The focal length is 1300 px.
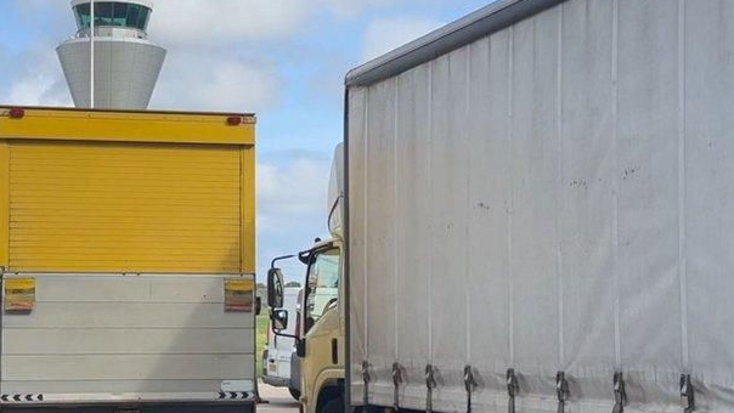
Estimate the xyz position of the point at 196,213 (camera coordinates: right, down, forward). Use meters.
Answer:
(-1.57, 0.06, 11.95)

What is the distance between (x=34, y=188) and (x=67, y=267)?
30.1 inches

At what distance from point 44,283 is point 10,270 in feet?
1.05

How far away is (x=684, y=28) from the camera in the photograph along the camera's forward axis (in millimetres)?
7487

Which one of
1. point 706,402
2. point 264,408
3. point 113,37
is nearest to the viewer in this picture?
point 706,402

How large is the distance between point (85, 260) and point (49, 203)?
2.00 ft

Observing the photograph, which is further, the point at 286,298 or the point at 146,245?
the point at 286,298

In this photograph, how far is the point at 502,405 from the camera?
30.3 ft

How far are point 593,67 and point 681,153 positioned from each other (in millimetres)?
1127

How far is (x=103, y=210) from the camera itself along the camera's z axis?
463 inches

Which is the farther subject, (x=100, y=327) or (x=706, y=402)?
(x=100, y=327)

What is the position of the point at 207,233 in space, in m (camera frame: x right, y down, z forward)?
(-1.47, 0.25, 11.96)

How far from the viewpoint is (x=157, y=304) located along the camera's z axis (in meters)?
11.7

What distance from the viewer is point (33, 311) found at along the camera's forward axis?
11.4 m

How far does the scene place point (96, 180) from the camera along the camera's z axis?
11.8 m

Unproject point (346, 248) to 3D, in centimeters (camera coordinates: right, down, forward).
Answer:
(-19, 39, 1219)

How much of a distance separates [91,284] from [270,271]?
1.80 metres

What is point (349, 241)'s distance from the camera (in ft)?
39.8

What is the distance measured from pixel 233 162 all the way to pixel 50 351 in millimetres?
2401

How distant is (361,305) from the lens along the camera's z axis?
38.5 feet

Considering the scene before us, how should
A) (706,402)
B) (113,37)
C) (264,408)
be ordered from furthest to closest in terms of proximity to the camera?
(113,37) → (264,408) → (706,402)

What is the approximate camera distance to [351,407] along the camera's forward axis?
39.2 feet

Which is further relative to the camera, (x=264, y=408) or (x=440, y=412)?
(x=264, y=408)
